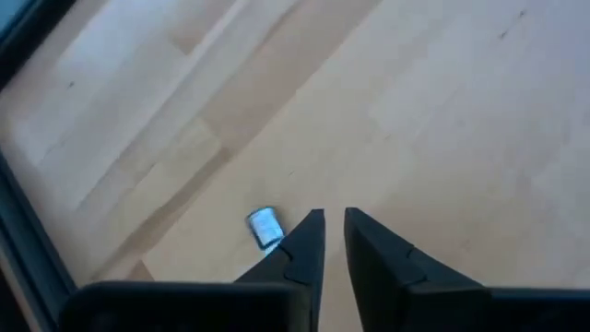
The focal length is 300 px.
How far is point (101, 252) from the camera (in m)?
0.218
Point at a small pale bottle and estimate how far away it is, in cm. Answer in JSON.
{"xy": [265, 227], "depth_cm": 19.0}
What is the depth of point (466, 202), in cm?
16.8
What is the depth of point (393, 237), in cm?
7.9
